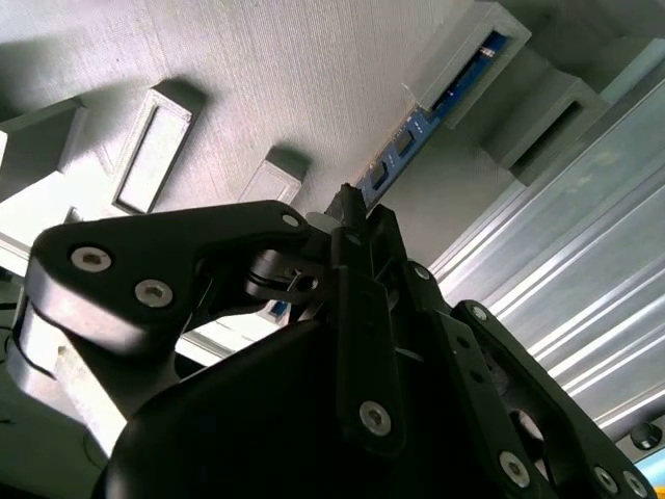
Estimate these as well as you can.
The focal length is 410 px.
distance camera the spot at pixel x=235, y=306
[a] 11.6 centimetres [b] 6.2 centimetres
a
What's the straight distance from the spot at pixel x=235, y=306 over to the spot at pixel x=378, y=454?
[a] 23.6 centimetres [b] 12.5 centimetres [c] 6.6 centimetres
c
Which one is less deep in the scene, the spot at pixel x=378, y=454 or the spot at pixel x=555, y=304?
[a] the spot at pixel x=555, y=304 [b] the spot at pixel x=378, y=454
b
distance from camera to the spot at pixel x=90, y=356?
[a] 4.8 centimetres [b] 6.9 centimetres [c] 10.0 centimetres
b
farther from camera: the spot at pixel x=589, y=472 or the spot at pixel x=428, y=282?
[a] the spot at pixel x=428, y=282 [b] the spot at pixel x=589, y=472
a
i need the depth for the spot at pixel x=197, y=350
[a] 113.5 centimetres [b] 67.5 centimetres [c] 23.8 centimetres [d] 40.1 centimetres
c
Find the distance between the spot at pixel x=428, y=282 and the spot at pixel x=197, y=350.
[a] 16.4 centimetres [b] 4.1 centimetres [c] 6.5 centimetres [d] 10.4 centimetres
a
